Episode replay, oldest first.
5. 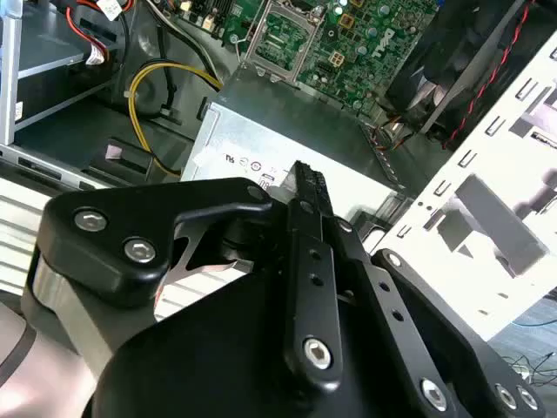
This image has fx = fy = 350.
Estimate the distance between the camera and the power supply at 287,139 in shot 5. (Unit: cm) 21.2
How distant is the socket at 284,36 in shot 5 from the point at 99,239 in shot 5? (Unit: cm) 29.1
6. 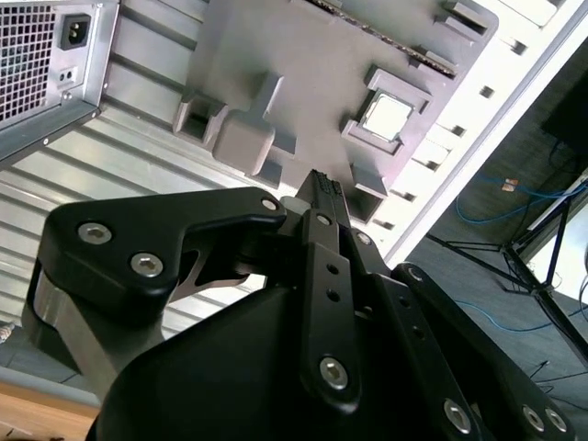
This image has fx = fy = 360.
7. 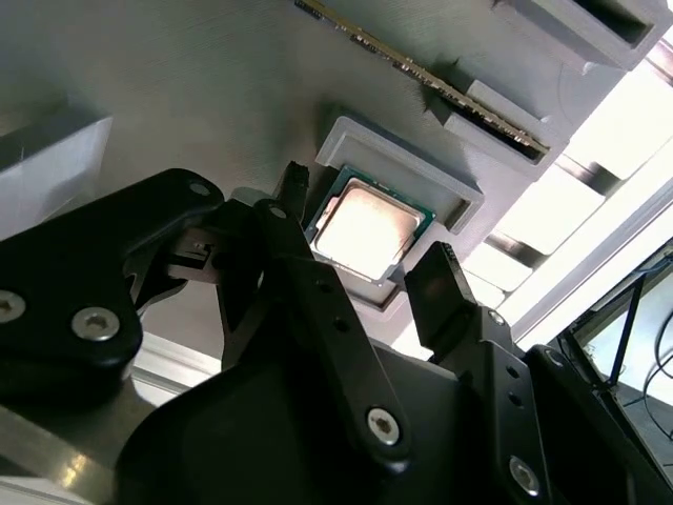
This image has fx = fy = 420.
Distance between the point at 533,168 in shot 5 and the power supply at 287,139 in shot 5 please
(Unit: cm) 32.4
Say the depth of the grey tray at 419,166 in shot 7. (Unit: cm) 13.7
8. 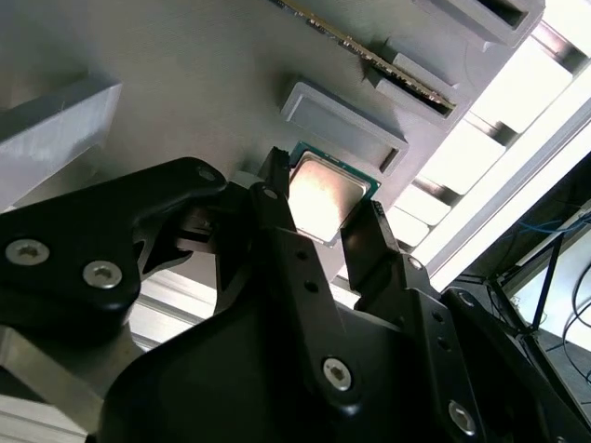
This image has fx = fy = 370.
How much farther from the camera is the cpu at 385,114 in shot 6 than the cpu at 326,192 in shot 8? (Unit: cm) 16.9
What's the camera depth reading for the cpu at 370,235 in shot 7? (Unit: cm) 14.9
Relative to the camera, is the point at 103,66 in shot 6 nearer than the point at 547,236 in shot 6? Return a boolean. true
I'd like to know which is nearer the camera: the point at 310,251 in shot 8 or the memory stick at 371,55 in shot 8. point at 310,251 in shot 8
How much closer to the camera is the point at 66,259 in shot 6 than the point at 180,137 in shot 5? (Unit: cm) 30.3
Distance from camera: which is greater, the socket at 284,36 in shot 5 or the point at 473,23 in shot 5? socket at 284,36 in shot 5
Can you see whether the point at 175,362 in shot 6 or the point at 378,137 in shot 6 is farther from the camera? point at 378,137 in shot 6
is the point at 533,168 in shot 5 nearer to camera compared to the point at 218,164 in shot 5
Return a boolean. false
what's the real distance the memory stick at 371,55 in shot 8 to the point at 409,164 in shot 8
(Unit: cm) 6.5
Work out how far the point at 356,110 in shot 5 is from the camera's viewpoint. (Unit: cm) 34.3
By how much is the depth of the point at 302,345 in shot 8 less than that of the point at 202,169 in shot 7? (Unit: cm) 8.6
